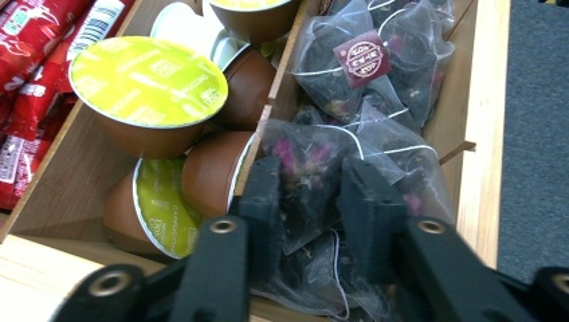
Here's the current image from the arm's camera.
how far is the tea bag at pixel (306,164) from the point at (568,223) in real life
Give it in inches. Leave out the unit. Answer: 38.6
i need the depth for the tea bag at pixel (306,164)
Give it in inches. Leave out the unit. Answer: 3.8
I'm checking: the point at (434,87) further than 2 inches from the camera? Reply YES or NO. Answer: YES.
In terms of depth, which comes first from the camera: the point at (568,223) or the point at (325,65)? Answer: point at (325,65)
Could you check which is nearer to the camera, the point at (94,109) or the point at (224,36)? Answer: point at (94,109)
